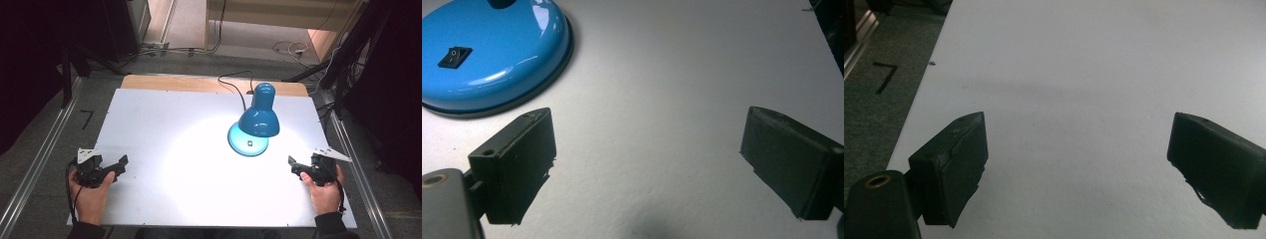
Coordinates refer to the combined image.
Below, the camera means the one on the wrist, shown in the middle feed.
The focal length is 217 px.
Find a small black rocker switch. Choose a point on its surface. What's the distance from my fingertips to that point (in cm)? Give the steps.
Where the fingertips would meet: at (649, 132), depth ≈ 11.2 cm
Small black rocker switch: at (454, 56), depth ≈ 16.0 cm
Forward = object depth - fingertip depth = 16.0 - 11.2 = 4.8 cm
Right of the fingertips ≈ -14.1 cm
Down from the fingertips ≈ -5.3 cm
Total distance = √(forward² + right² + down²) = √(4.8² + (-14.1)² + (-5.3)²) = 15.8 cm
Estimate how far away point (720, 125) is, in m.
0.149
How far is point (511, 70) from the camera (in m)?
0.156
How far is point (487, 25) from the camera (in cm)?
18.0
